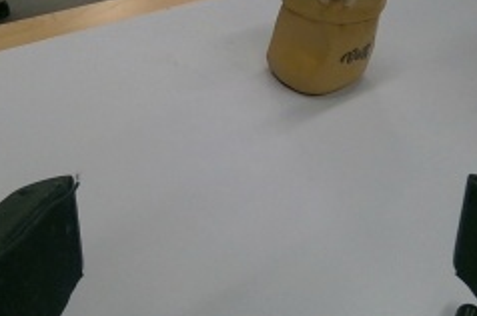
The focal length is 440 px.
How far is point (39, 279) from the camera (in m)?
0.08
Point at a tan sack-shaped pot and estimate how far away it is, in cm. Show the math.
Position in the image: (327, 41)
Opposite edges: (279, 14), (373, 41)
Size in pixels = sqrt((373 - 279)^2 + (41 - 14)^2) = 98 px
Physical size ≈ 7.4 cm
Depth = focal length * physical size / size in pixels = 440 * 7.4 / 98 = 33.2 cm
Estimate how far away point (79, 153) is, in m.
0.28
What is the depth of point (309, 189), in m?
0.27
